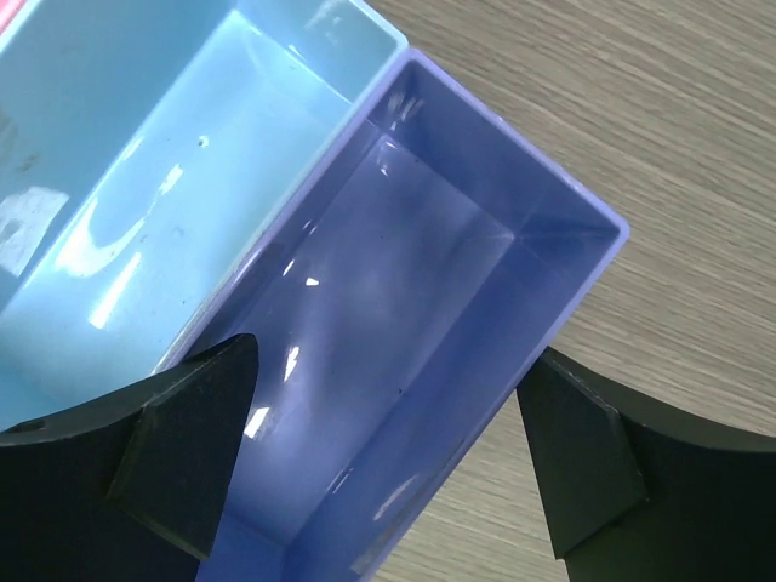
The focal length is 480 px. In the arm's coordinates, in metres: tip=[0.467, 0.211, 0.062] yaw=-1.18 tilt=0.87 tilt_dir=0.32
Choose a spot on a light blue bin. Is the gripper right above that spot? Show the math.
Light blue bin: pixel (165, 124)
Going straight down, the gripper lands at: (374, 335)
Offset right in the picture: about -0.080 m
Offset up in the picture: about 0.081 m
Picture right, in the arm's axes = (cos(yaw), sin(yaw)) = (cos(-1.18), sin(-1.18)) = (0.381, -0.925)
Picture up, in the arm's axes = (-sin(yaw), cos(yaw)) = (0.925, 0.381)
Move = offset right * picture right + offset up * picture up = -0.080 * (0.381, -0.925) + 0.081 * (0.925, 0.381) = (0.044, 0.105) m
Goal = tip + move = (0.467, 0.211) + (0.044, 0.105) = (0.511, 0.316) m
Length of the move = sqrt(0.044^2 + 0.105^2) = 0.114 m
Lined up (within 0.02 m)? 0.114 >= 0.02, so no
